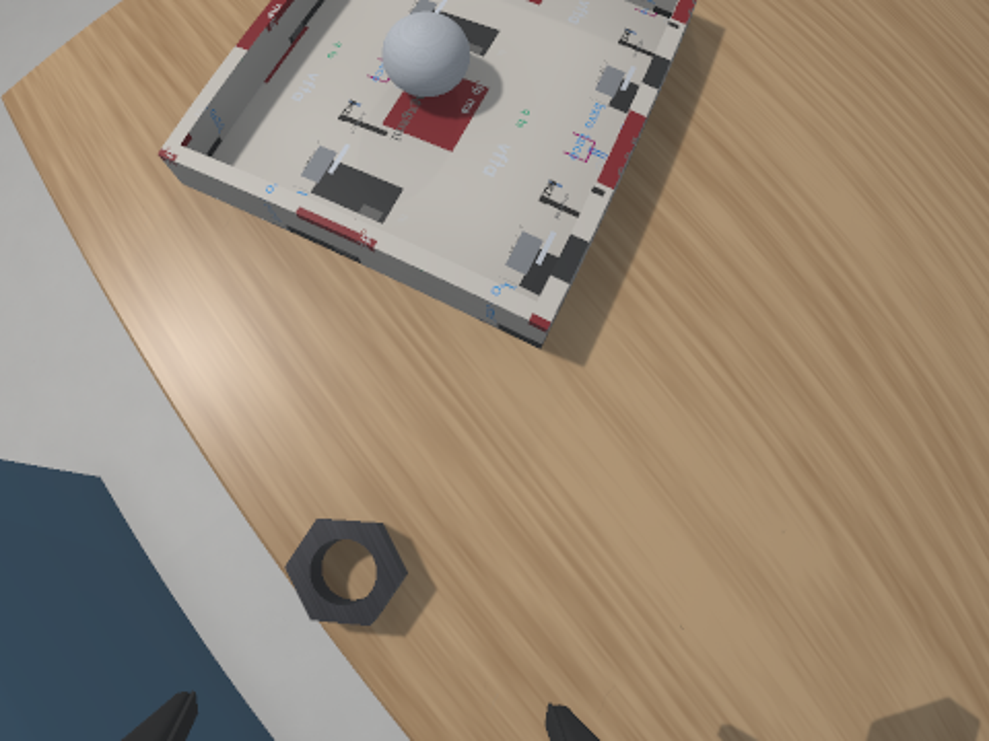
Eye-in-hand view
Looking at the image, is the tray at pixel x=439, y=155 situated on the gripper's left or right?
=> Right.
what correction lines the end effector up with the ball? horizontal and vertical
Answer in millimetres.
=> Right: 17 mm / up: 181 mm.
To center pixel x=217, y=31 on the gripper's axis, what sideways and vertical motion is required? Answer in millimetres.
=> Left: 93 mm / up: 223 mm.
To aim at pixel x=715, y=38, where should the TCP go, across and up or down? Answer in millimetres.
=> Right: 169 mm / up: 215 mm.
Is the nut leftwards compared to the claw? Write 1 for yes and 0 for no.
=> 1
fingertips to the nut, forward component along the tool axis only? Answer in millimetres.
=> 124 mm.
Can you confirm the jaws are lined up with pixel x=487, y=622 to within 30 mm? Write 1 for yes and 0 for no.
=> 0
